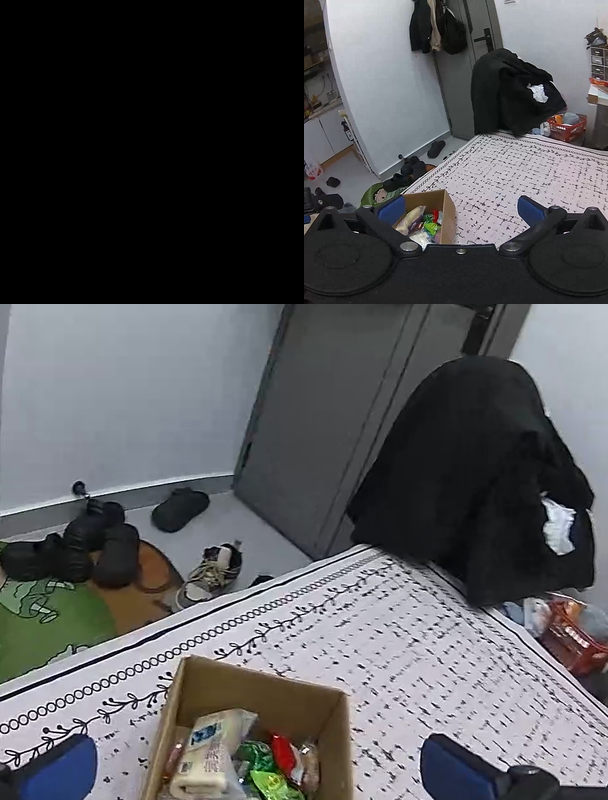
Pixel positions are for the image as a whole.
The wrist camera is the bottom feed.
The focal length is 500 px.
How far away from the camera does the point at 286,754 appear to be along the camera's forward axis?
0.419 metres

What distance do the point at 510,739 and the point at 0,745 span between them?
1.939 feet

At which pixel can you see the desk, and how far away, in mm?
(431, 641), 689 mm

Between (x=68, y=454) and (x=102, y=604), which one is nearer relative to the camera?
(x=102, y=604)

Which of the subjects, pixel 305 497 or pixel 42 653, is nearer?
pixel 42 653

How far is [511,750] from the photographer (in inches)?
21.94

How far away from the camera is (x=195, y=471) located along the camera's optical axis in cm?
172.5

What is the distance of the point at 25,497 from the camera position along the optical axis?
49.99 inches

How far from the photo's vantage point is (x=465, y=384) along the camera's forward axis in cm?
80.4

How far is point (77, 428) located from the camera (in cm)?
127.6

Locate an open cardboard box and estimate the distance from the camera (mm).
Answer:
[258,709], 438 mm

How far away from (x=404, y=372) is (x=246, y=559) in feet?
2.458

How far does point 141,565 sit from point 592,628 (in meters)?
1.145

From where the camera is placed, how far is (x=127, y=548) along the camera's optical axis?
4.303ft

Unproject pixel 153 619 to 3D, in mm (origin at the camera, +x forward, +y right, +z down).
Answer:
(1200, -379, 165)

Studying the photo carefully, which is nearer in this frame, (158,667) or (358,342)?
(158,667)

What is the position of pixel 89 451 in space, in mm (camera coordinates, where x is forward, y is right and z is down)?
(1350, -626, -313)

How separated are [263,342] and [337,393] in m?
0.329

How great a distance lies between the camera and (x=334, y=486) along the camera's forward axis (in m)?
1.582
